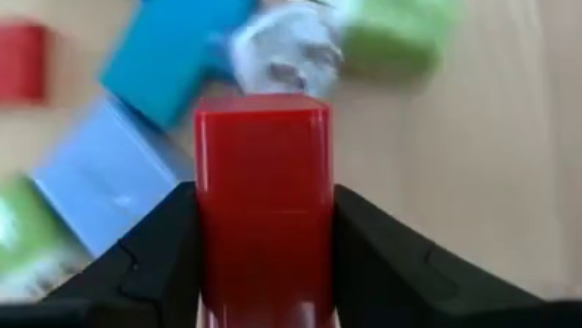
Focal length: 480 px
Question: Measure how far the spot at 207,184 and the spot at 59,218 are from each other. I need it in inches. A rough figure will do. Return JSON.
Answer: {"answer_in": 4}

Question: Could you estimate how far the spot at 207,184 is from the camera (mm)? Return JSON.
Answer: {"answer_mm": 87}

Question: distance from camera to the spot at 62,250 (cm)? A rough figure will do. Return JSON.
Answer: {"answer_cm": 16}

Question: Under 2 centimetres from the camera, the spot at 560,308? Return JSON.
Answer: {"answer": false}

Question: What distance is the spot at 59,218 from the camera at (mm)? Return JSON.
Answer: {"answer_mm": 168}

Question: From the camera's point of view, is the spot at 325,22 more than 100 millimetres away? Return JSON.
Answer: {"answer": true}

